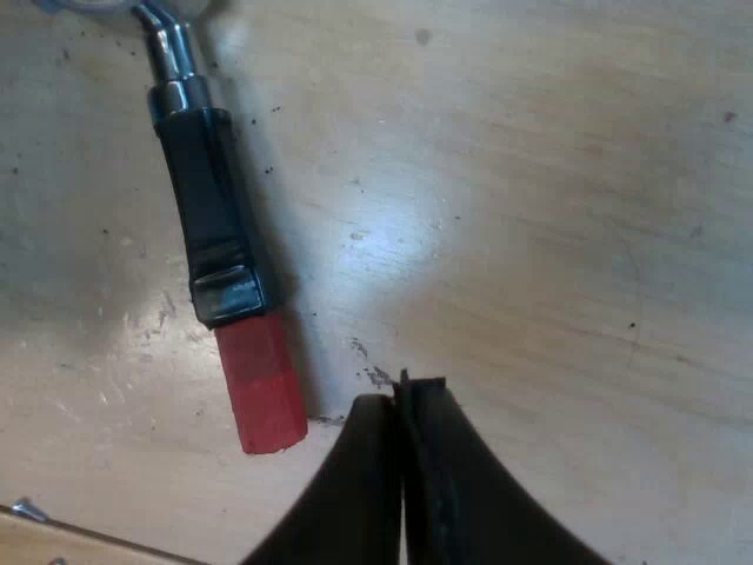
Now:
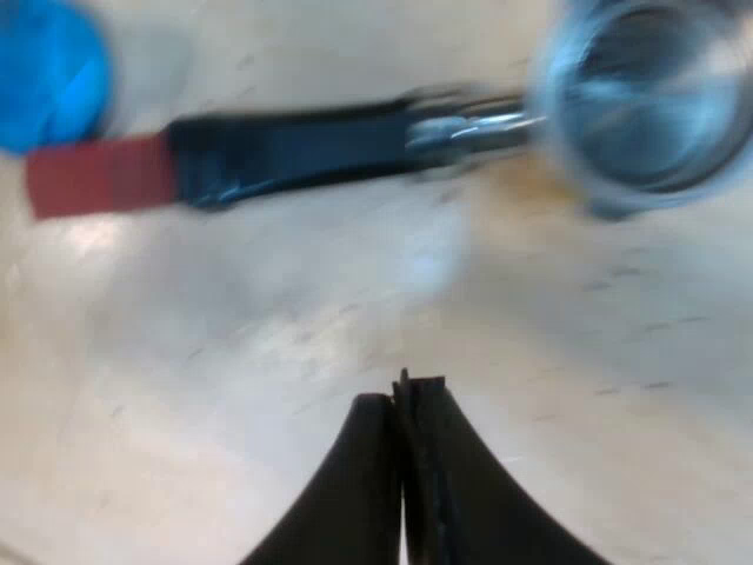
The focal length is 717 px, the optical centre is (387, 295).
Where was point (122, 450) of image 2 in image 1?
out of view
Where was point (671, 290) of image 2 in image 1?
[252, 87]
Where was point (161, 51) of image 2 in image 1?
out of view
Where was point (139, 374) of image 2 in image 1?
out of view
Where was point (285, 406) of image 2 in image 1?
out of view
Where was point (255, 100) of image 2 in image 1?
out of view
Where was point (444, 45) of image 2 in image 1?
out of view
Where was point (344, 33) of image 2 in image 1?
out of view
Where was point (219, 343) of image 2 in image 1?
out of view
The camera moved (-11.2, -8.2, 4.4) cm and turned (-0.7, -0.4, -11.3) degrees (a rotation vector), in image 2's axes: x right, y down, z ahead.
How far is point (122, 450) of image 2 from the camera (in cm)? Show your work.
Same point in image 1: out of view, so can't triangulate
Depth by eye ~ 24.6 cm
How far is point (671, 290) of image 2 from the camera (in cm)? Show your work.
Same point in image 1: (252, 87)
Lens distortion: small
Without the rotation = (252, 87) rotated by (0.7, 0.4, 11.3) degrees = (301, 56)
Parallax in x = 301 - 671 = -370 px
Pixels from centre = 301 - 387 = -86 px
Depth = (focal length * move right - pixels from centre * move ahead) / parallax = (717 * (-11.2) - (-86) * 4.4) / (-370) = (-8030.4 - (-378.4)) / (-370) = -7652 / (-370) = 20.7 cm
